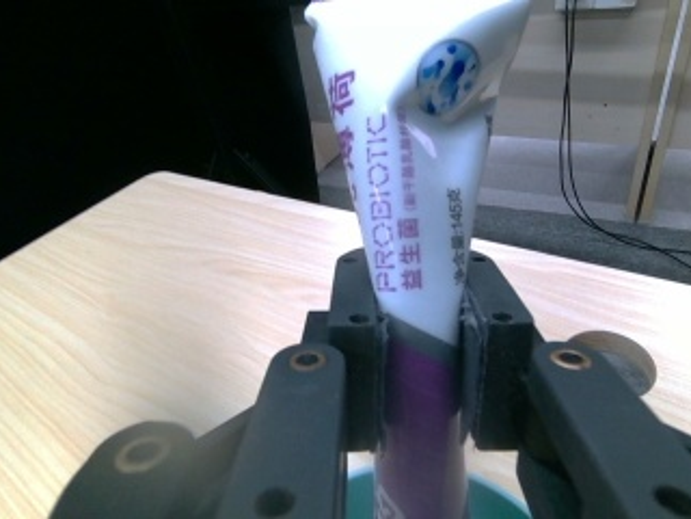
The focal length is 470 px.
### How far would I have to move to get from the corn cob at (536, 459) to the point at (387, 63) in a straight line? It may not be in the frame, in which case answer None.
None

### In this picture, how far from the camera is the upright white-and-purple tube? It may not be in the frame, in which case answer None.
7.5 centimeters

